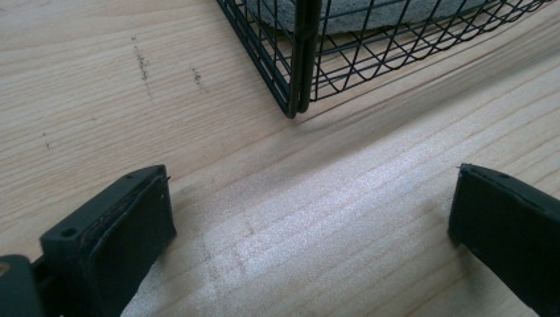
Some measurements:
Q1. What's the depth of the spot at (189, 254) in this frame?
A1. 9.5cm or so.

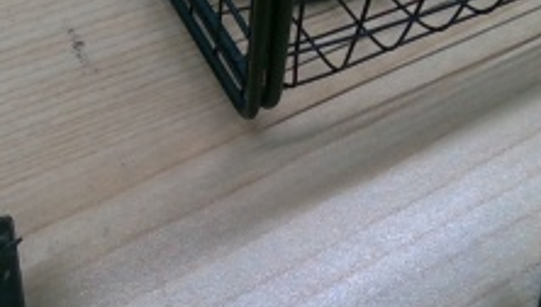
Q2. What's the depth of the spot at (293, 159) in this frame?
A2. 11.7cm or so.

